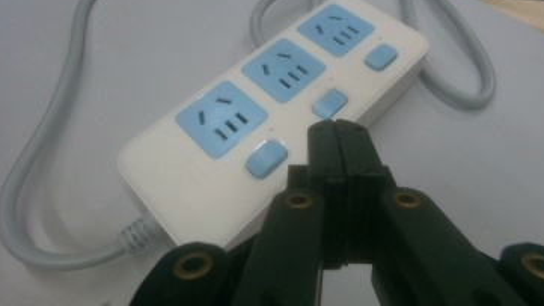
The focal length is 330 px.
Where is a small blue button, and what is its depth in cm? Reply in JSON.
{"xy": [329, 104], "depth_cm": 16.3}
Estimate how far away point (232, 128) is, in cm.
15.6
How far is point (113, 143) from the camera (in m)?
0.187
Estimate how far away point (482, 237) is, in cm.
15.8
